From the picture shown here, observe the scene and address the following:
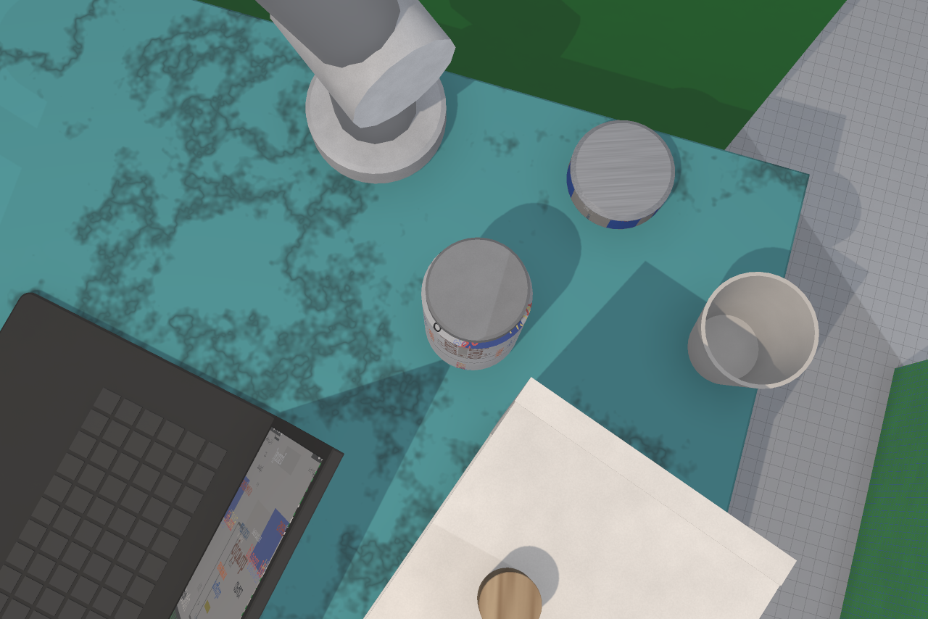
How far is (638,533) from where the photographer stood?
520 mm

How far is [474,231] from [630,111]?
57.2 centimetres

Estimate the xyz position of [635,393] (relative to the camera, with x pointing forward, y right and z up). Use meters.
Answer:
(0.842, 0.139, -0.068)

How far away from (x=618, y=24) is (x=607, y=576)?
772 millimetres

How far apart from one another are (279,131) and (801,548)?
3.210ft

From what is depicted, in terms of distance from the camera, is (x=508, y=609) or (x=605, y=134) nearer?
(x=508, y=609)

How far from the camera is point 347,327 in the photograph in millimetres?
847

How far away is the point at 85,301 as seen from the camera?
84.7cm

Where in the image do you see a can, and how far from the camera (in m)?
[620,174], 0.838 m

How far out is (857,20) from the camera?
1591mm

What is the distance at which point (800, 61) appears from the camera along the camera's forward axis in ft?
5.176

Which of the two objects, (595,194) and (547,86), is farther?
(547,86)

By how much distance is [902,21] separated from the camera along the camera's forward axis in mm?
1592

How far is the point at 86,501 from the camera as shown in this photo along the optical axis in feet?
2.648

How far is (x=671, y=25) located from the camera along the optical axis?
1.109m

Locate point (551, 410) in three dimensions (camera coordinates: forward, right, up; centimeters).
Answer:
(52.9, 4.4, -5.1)

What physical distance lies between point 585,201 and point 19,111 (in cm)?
47.8

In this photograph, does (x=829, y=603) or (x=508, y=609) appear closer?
(x=508, y=609)
